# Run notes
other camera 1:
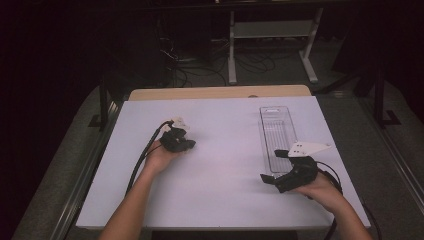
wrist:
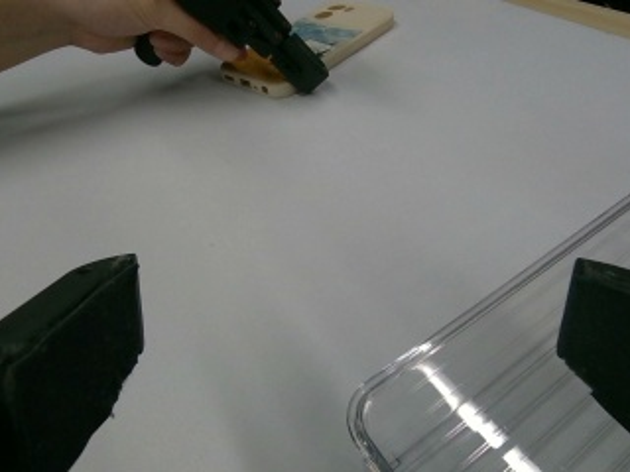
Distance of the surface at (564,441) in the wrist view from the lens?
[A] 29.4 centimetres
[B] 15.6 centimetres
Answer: [B]
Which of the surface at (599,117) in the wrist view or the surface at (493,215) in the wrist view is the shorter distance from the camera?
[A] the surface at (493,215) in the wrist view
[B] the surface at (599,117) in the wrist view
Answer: [A]
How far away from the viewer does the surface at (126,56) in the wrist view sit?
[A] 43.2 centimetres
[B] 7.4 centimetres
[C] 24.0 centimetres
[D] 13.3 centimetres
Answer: [A]
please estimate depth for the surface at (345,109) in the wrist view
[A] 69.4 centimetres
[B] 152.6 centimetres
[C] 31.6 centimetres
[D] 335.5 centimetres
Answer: [C]
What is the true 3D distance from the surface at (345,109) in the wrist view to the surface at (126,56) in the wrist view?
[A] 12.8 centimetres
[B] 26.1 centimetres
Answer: [B]
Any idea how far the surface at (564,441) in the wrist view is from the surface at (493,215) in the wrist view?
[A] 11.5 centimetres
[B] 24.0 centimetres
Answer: [A]
